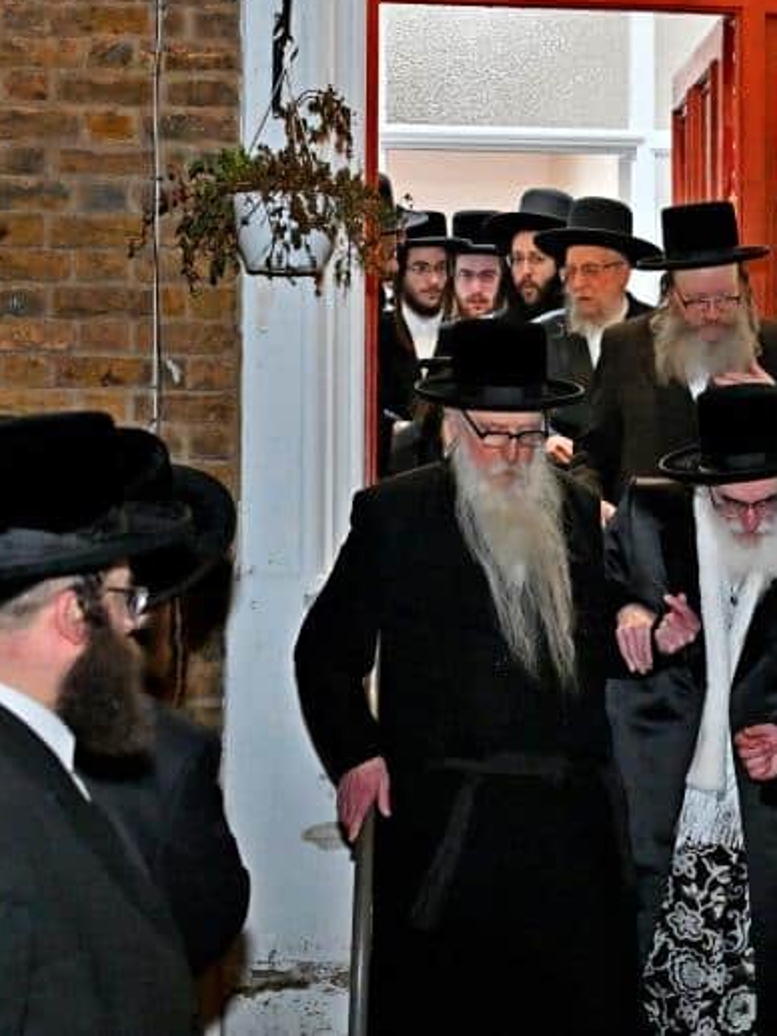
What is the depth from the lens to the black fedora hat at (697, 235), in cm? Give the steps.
Opposite edges: (640, 267), (769, 251)
Real span across the view: about 29.5 cm
Span in pixels = sqrt((769 - 640)^2 + (267 - 251)^2) = 130 px
Focal length: about 2450 px
Distance = focal length * real span / span in pixels = 2450 * 29.5 / 130 = 556.0 cm
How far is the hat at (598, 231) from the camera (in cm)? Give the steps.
Opposite edges: (539, 243), (659, 251)
Real span across the view: about 30.0 cm
Span in pixels = sqrt((659 - 539)^2 + (251 - 243)^2) = 120 px
Distance = focal length * real span / span in pixels = 2450 * 30.0 / 120 = 612.5 cm
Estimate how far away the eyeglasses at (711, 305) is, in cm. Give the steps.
Opposite edges: (679, 305), (746, 305)
Real span across the view: about 15.1 cm
Span in pixels = 746 - 679 = 67 px
Distance = focal length * real span / span in pixels = 2450 * 15.1 / 67 = 552.2 cm
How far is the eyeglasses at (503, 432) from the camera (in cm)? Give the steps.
Opposite edges: (460, 424), (549, 436)
Real span across the view: about 16.9 cm
Span in pixels = sqrt((549 - 460)^2 + (436 - 424)^2) = 90 px
Distance = focal length * real span / span in pixels = 2450 * 16.9 / 90 = 460.1 cm
